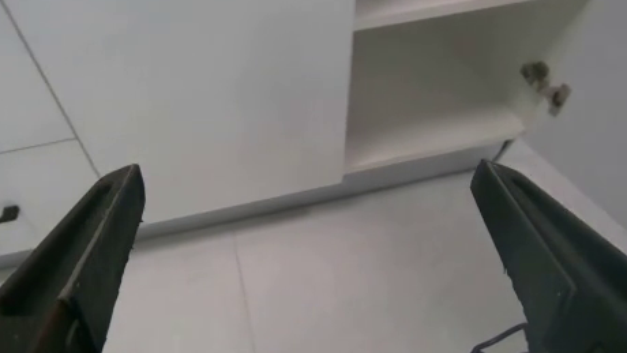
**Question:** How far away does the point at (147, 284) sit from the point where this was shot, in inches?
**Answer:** 31.9 in

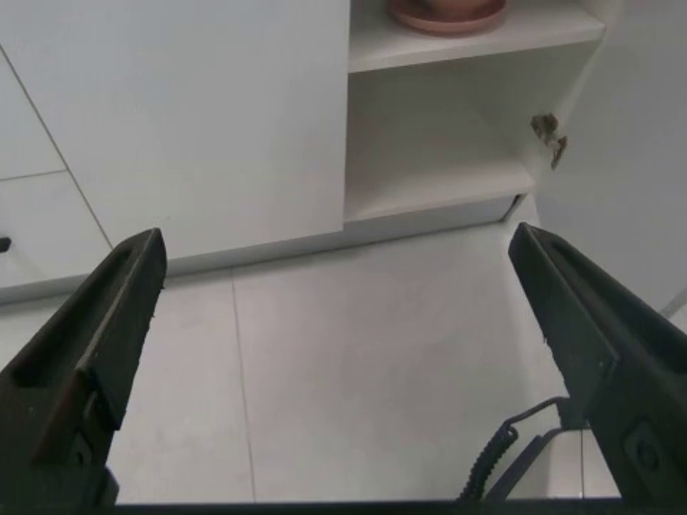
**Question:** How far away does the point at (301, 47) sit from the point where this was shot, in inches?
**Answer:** 22.7 in

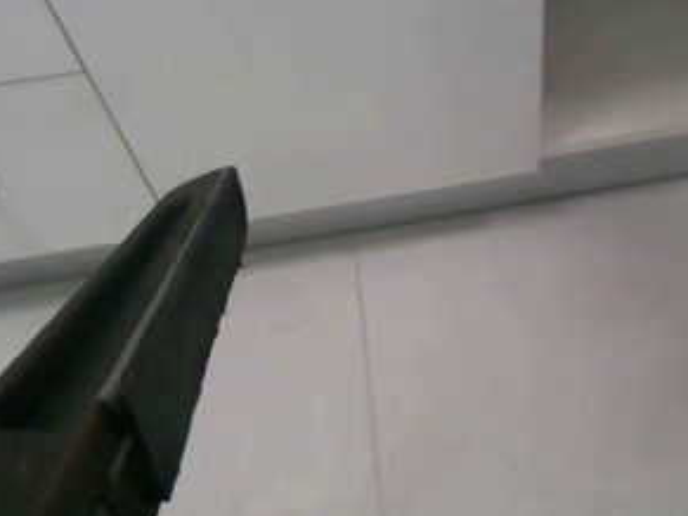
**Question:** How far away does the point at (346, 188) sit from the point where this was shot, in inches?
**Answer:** 32.4 in

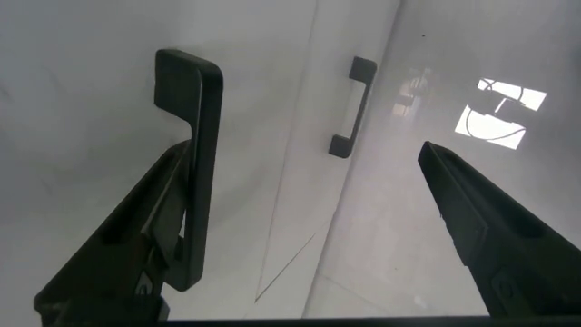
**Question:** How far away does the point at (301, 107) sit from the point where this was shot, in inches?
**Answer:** 9.5 in

